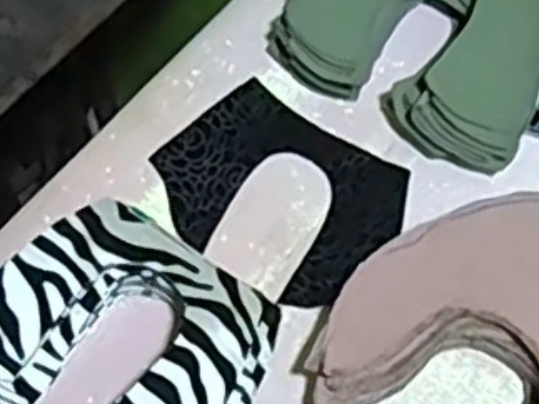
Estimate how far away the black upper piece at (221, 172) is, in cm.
60.3
